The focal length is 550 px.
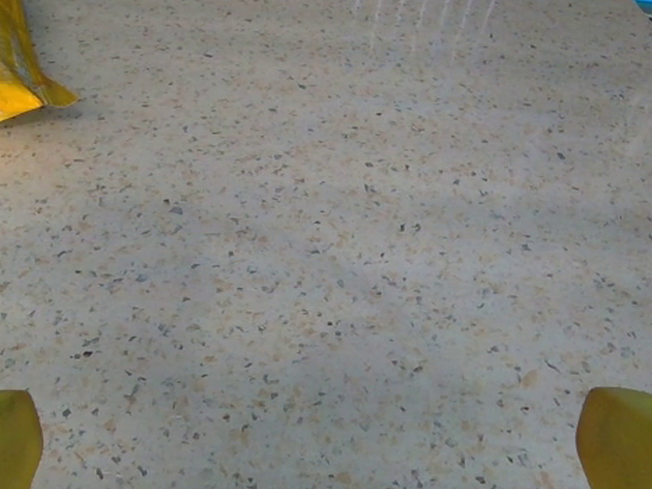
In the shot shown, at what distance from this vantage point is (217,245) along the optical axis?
0.217m

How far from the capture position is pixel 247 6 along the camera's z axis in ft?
1.124

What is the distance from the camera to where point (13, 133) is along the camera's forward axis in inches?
9.58

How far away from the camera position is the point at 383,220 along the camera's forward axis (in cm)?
23.6

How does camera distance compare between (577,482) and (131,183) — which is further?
(131,183)

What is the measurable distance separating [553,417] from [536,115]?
0.571 ft

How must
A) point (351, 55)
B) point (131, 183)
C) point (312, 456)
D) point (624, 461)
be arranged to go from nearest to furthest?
point (624, 461), point (312, 456), point (131, 183), point (351, 55)

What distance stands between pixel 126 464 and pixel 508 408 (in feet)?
0.404

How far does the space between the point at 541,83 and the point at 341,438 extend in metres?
0.245

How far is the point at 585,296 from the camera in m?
0.222

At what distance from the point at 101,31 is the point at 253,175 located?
0.489 feet

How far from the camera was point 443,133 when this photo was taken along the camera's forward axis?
10.99 inches

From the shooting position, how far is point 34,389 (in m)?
0.171

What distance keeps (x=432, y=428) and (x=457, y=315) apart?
0.046m

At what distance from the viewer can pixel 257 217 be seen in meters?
0.229

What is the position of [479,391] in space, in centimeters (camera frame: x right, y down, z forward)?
(5.2, 5.0, 19.1)

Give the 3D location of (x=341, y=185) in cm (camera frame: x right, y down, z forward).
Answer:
(0.7, -2.7, 24.7)

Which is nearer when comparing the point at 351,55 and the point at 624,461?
the point at 624,461

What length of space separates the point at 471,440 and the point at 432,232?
0.088 metres

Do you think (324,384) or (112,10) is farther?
(112,10)

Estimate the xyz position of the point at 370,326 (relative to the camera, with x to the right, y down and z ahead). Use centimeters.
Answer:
(1.6, 2.9, 20.2)

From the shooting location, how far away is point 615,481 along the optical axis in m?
0.088

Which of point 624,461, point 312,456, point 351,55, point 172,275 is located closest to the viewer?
point 624,461
